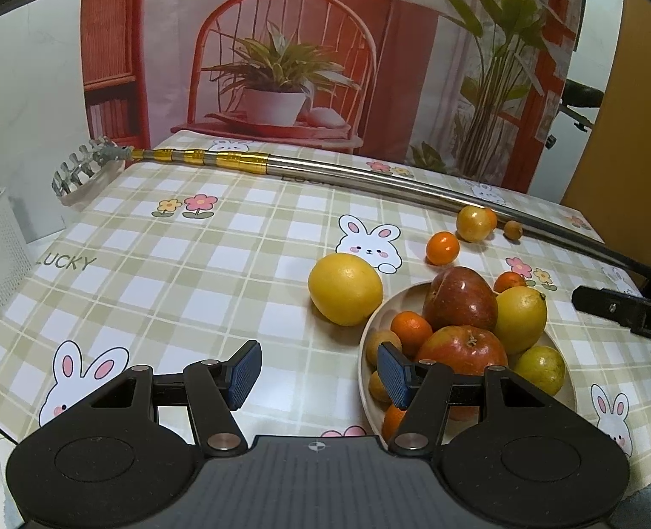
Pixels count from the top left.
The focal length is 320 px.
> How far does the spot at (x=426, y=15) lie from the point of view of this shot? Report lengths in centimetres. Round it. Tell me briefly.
The estimated depth of the spot at (x=426, y=15) from the camera is 49 cm.
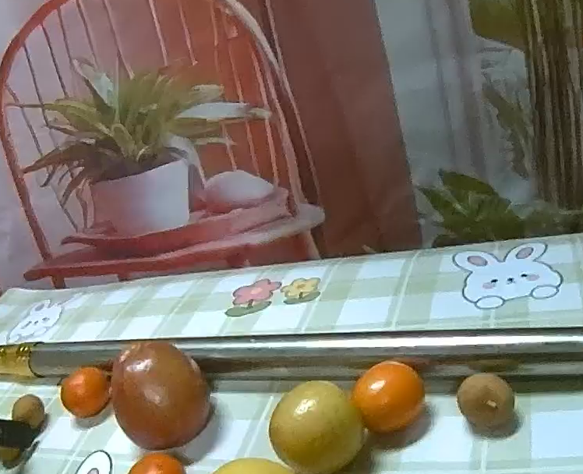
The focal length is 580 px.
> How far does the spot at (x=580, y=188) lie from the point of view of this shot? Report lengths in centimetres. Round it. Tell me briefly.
The estimated depth of the spot at (x=580, y=188) from the camera is 58 cm.
